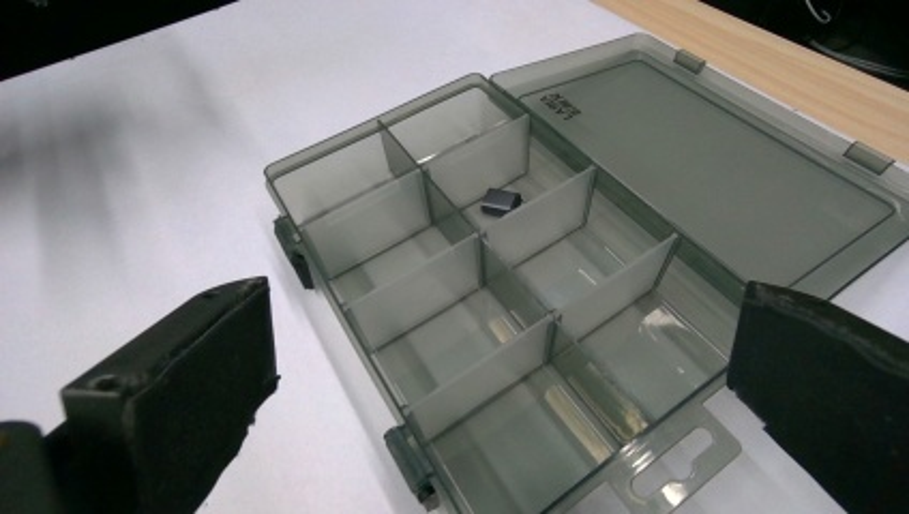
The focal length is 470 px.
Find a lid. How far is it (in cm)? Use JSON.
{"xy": [775, 191], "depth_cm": 24.0}
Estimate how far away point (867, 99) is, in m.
0.305
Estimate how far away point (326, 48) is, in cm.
37.3
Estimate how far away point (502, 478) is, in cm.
17.6
